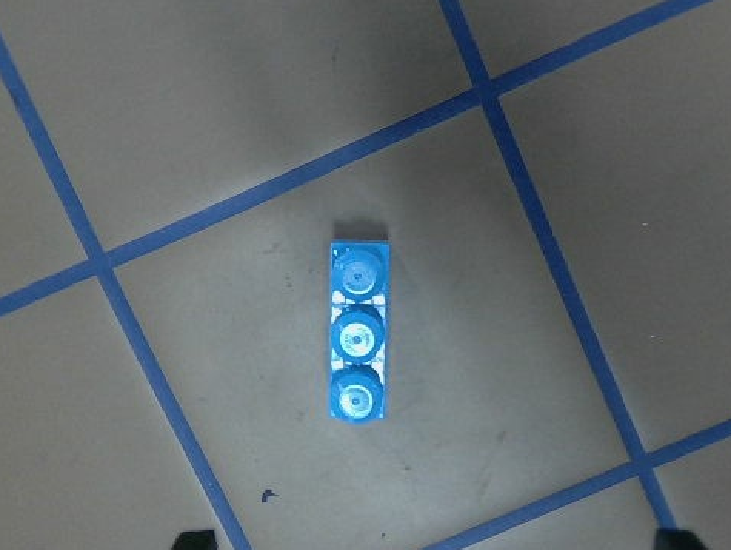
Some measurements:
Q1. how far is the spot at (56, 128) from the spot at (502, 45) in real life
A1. 255 mm.

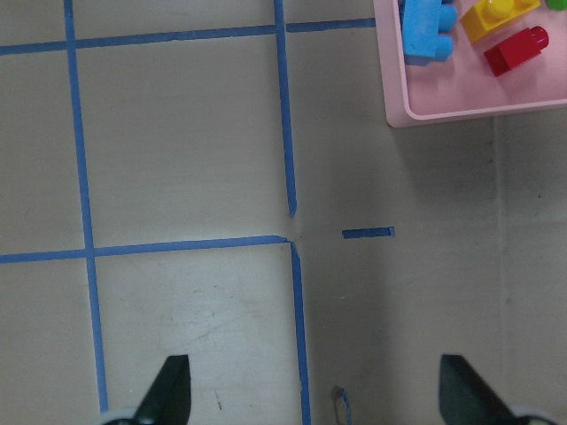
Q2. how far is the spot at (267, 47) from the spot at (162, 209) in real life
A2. 223 mm.

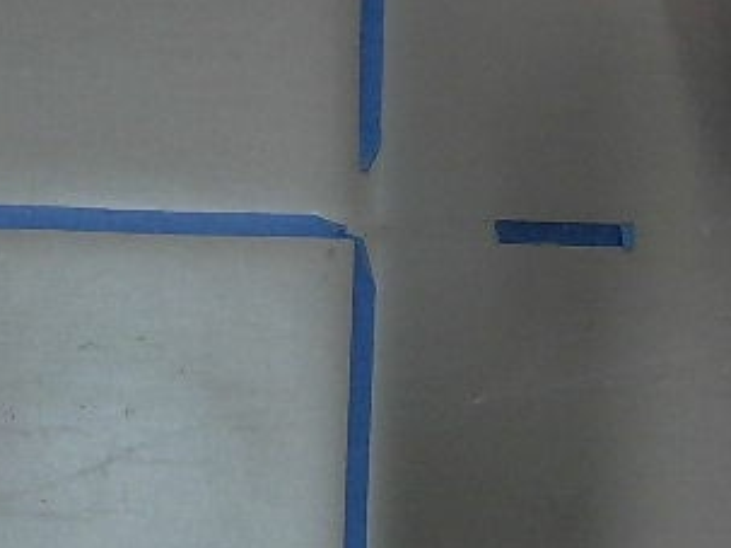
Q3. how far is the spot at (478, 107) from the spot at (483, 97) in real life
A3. 5 mm.

